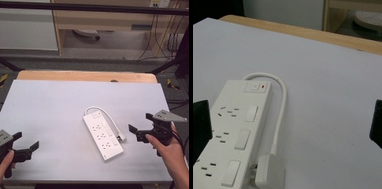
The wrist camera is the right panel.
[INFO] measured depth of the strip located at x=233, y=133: 22.9 cm
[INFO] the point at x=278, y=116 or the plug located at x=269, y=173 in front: the plug located at x=269, y=173
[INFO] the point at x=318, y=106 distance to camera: 28.7 cm
